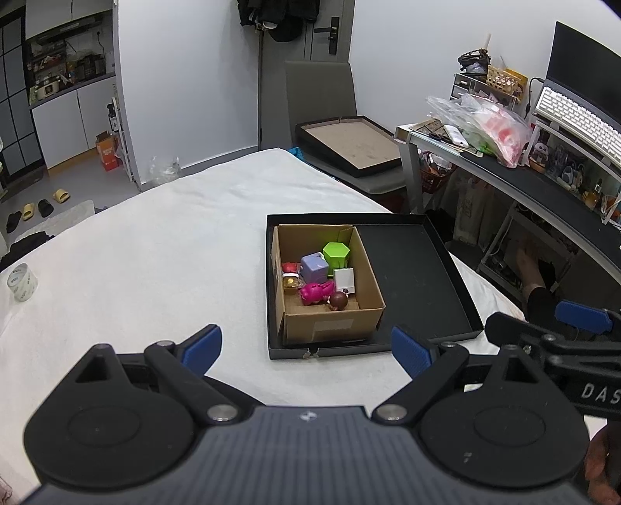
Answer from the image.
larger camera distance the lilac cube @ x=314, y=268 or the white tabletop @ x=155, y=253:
white tabletop
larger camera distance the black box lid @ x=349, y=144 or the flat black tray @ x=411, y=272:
black box lid
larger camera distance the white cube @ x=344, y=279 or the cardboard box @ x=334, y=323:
white cube
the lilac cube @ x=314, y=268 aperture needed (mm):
52
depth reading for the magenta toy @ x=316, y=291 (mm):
514
